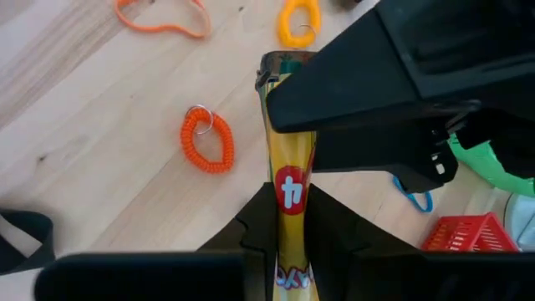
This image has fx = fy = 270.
> How broad is the orange coil at [199, 115]?
4.3 cm.
> How far from the camera would you say the orange coil at [199, 115] is?
22.4 cm.
